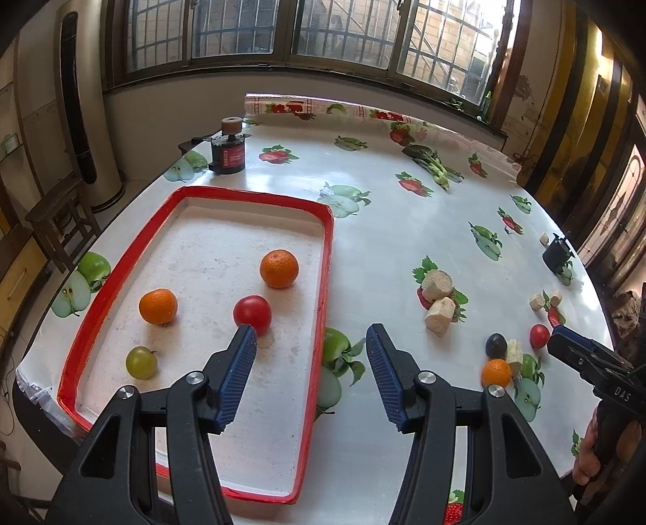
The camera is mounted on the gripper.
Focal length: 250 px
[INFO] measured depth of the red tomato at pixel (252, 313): 191 millimeters
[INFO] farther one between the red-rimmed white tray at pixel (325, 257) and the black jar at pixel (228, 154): The black jar
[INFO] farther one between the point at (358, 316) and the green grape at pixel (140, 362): The point at (358, 316)
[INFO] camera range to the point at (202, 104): 1211 millimeters
